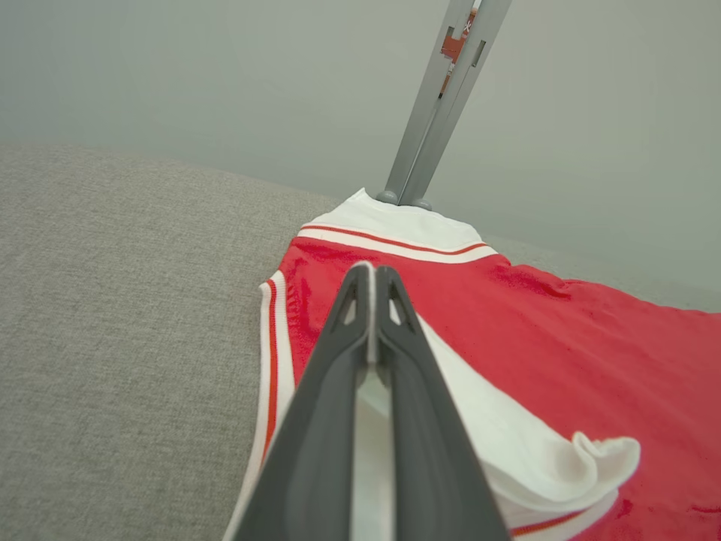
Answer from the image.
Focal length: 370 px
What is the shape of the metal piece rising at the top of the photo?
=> Long, straight and narrow
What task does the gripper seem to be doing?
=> Handling or folding a garment
What's the depth of the grey metal post seen at 437,104 in this frame? No need to be exact. Answer in a sentence.
=> I'd say 0.55 metres.
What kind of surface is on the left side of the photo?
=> Grey, fabric-like surface
